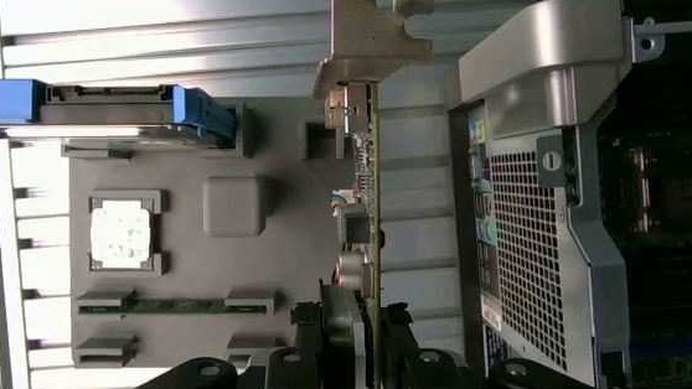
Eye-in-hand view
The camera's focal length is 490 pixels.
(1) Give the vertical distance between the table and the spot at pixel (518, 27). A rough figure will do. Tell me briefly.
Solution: It's 149 mm up.
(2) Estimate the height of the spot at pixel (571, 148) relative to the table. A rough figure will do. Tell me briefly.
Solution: It's 148 mm up.
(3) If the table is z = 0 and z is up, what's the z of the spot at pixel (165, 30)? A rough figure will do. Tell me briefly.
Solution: Its height is 0 mm.
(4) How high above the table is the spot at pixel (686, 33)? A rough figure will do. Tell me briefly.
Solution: It's 163 mm up.
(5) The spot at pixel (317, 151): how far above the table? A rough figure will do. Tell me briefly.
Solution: Its height is 19 mm.
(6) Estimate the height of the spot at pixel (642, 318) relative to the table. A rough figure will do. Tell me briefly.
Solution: Its height is 16 mm.
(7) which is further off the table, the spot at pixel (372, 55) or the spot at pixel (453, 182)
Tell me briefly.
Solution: It's the spot at pixel (372, 55).
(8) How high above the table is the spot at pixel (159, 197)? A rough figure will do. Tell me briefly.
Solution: It's 17 mm up.
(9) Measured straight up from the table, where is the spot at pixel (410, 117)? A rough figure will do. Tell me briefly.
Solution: It's 0 mm up.
